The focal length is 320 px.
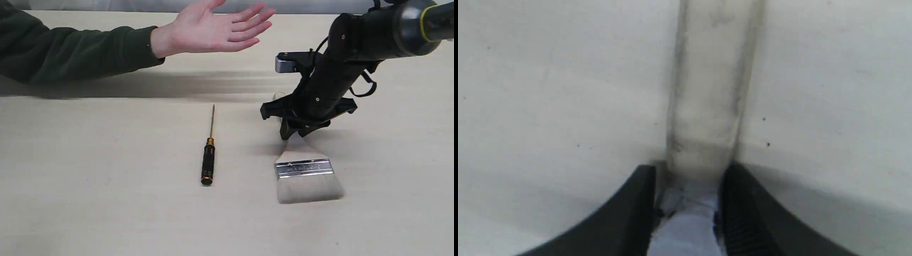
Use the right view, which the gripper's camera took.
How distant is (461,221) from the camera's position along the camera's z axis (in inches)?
5.62

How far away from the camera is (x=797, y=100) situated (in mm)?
109

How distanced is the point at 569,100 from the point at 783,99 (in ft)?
0.258

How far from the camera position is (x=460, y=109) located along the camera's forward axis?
5.07 inches

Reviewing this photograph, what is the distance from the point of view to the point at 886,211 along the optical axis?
11.4 cm

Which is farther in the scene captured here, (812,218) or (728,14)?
(812,218)

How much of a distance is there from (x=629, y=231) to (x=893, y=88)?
3.66 inches

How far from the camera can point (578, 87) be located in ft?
0.391

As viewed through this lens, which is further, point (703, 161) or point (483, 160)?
point (483, 160)

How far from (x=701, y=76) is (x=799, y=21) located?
36 mm

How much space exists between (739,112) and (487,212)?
0.387 ft

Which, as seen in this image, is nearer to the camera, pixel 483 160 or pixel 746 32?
pixel 746 32

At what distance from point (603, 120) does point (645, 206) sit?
4.2 cm

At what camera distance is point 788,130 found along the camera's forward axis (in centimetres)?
11.1

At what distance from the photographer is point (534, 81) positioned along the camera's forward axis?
121 mm

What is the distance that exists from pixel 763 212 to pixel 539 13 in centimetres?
10.1

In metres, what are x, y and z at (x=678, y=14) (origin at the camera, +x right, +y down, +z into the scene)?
(-0.002, -0.036, 0.107)

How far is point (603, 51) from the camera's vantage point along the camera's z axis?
11.4cm

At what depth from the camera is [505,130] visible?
12.8cm

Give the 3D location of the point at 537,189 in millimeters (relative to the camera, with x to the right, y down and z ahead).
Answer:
(-61, 29, 132)

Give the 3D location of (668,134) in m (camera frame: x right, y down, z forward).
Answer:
(-0.006, 0.005, 0.113)
